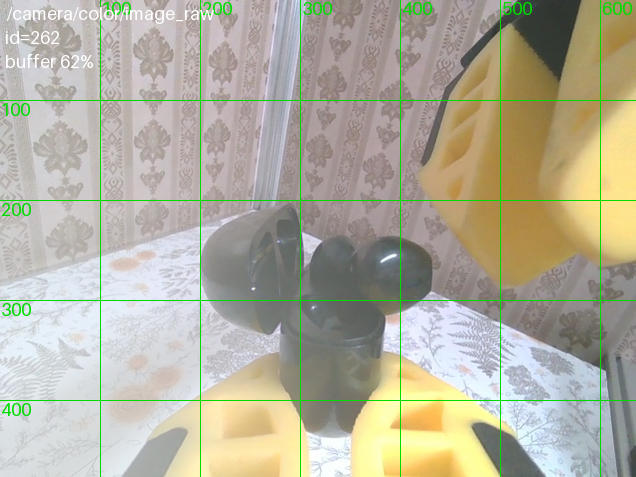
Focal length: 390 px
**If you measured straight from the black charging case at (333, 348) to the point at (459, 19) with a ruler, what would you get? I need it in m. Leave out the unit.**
0.700

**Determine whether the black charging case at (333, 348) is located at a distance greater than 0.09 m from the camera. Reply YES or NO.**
NO

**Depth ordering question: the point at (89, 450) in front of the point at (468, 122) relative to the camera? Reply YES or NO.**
NO

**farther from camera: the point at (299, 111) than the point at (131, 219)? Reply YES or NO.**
YES

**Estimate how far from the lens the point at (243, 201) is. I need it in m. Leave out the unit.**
0.895

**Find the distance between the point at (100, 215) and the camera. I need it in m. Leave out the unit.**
0.612

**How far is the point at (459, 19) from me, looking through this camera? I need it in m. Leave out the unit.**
0.616

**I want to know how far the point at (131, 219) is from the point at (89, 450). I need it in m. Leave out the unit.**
0.417

